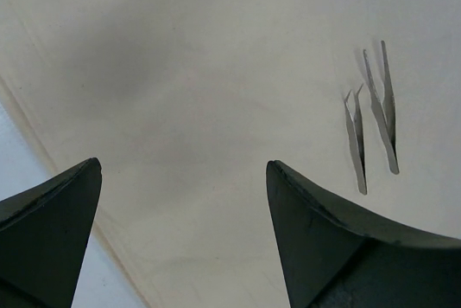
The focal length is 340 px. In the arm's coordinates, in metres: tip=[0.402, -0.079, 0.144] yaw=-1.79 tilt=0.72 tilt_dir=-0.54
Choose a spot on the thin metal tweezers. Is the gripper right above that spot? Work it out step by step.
Thin metal tweezers: pixel (384, 111)
Going straight down, the gripper lands at: (149, 116)
Offset right in the picture ≈ 0.228 m
Offset up in the picture ≈ -0.004 m
Picture right, in the arm's axes = (cos(yaw), sin(yaw)) = (cos(-1.79), sin(-1.79)) = (-0.217, -0.976)
Picture up, in the arm's axes = (-sin(yaw), cos(yaw)) = (0.976, -0.217)
Move = offset right * picture right + offset up * picture up = 0.228 * (-0.217, -0.976) + (-0.004) * (0.976, -0.217) = (-0.053, -0.222) m
Target = tip + move = (0.402, -0.079) + (-0.053, -0.222) = (0.349, -0.301) m
Length of the move = sqrt((-0.053)^2 + (-0.222)^2) = 0.228 m
Lined up (within 0.02 m)? 0.228 >= 0.02, so no
